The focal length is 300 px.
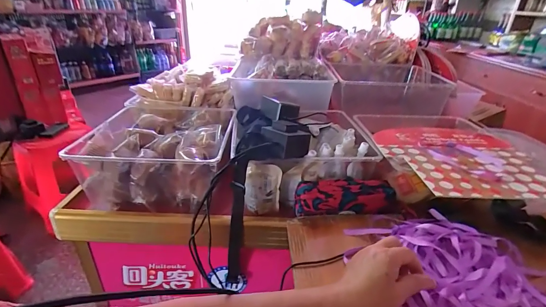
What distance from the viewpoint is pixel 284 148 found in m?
0.56

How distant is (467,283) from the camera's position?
38.6 cm

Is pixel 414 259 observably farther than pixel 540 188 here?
No

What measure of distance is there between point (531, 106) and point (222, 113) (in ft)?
6.45

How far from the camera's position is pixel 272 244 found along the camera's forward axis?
59.9cm

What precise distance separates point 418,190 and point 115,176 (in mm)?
599

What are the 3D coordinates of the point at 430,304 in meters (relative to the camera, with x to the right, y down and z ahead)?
(0.203, 0.195, 0.382)

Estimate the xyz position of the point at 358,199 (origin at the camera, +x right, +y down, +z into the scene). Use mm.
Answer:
(154, 84, 537)

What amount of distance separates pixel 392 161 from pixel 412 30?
77.9cm

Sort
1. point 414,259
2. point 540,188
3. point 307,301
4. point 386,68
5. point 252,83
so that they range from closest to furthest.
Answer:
point 307,301 < point 414,259 < point 540,188 < point 252,83 < point 386,68

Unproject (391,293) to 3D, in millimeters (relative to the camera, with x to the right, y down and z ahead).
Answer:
(132, 157, 331)

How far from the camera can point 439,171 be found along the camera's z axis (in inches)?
20.53

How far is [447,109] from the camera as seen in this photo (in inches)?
44.32

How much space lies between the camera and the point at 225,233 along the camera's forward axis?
58.8cm

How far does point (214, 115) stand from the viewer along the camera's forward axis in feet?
2.72

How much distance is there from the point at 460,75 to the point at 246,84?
2337 millimetres

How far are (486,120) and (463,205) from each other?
121.5 cm

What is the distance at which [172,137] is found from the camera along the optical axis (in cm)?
65.0

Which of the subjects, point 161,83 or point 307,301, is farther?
point 161,83

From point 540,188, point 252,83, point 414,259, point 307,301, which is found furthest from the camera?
point 252,83

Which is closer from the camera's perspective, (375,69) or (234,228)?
(234,228)

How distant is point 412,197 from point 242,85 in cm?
51.3

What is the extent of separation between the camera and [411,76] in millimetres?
1055
